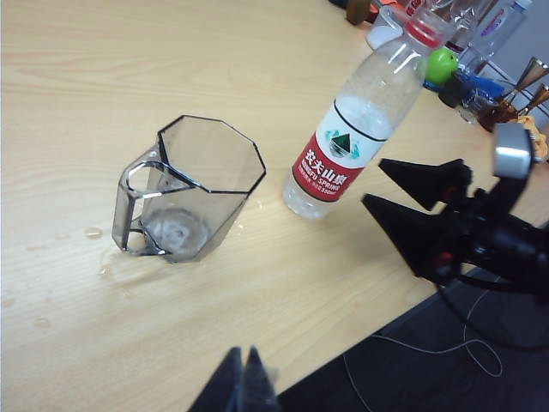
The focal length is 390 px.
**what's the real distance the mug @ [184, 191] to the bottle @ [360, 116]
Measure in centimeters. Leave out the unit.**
16.4

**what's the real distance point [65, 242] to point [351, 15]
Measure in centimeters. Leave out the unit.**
98.2

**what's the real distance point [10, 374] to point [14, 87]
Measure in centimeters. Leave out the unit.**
28.1

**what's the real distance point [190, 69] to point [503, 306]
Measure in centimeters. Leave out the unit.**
185.8

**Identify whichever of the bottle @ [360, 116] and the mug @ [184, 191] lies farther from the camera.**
bottle

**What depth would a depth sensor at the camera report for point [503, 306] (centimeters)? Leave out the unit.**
183.0

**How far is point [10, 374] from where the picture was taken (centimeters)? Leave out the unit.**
23.4

